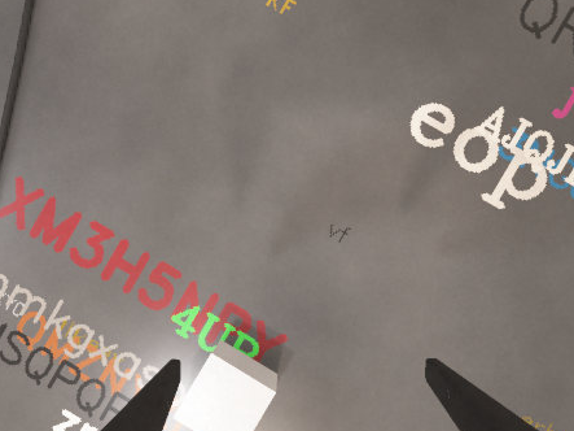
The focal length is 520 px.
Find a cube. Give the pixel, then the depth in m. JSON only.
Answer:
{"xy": [228, 397], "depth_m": 0.203}

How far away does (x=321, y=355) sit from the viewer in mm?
234

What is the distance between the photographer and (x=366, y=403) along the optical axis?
0.763ft

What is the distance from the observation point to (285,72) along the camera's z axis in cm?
24.2

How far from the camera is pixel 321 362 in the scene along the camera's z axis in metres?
0.23

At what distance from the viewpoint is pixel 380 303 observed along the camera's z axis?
23.5cm

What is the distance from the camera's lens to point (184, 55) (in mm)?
243

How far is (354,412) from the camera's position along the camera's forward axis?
232 mm
